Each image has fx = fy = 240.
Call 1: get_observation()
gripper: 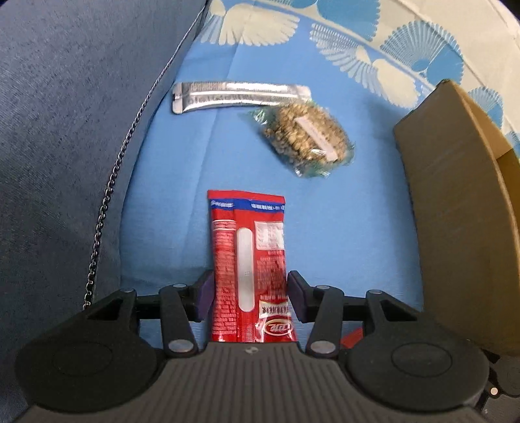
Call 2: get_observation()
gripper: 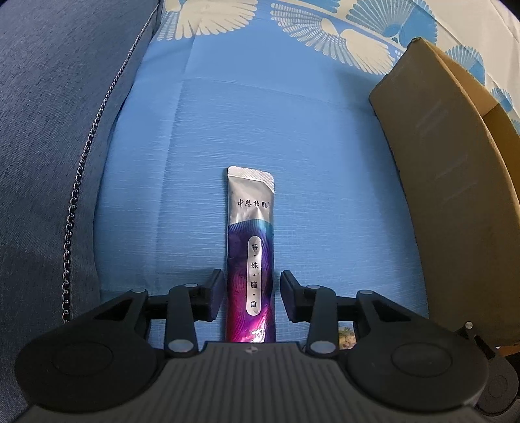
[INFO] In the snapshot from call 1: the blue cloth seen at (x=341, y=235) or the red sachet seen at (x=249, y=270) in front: the red sachet
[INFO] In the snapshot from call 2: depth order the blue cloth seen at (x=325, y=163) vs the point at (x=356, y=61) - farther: the point at (x=356, y=61)
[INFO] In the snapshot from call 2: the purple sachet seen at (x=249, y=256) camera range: 17.2 centimetres
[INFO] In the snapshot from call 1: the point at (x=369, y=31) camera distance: 33.5 centimetres
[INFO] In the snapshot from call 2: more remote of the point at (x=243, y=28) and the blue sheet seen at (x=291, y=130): the point at (x=243, y=28)
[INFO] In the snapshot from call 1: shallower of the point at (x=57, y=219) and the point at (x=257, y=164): the point at (x=57, y=219)
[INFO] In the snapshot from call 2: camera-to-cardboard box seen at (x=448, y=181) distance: 17.8 centimetres
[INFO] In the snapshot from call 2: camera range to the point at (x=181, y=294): 9.2 centimetres
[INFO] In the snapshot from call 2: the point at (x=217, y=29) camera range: 28.7 centimetres
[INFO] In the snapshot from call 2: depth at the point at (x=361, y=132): 26.2 centimetres
